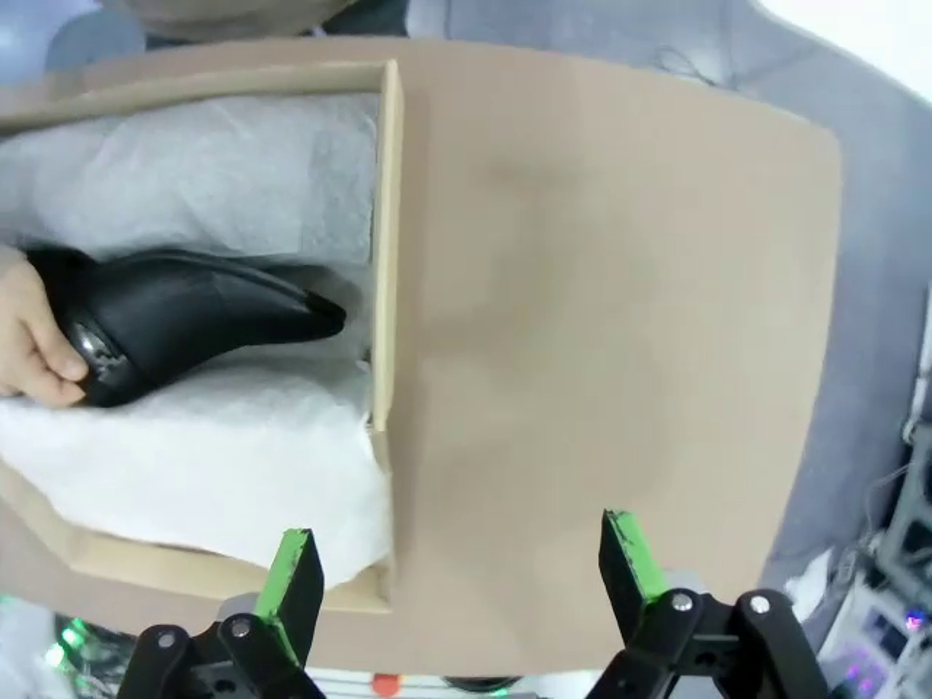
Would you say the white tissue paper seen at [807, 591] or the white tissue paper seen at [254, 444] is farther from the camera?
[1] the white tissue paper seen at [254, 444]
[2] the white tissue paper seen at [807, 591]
2
